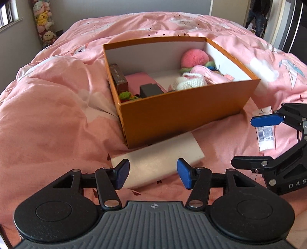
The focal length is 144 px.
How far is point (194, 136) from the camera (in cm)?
28.8
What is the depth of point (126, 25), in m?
0.629
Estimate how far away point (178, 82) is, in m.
0.317
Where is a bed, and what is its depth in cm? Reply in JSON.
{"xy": [48, 119], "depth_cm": 18.2}
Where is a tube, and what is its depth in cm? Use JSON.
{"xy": [266, 132], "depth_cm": 25.3}
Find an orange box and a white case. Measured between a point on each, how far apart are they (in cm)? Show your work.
Orange box: at (184, 115), depth ≈ 23.7 cm
White case: at (159, 159), depth ≈ 23.9 cm
Offset across the image ≈ 8.5 cm
Depth offset = 23.9 - 23.7 = 0.2 cm
Straight-line distance = √(offset across the image² + depth offset²) = √(8.5² + 0.2²) = 8.5 cm
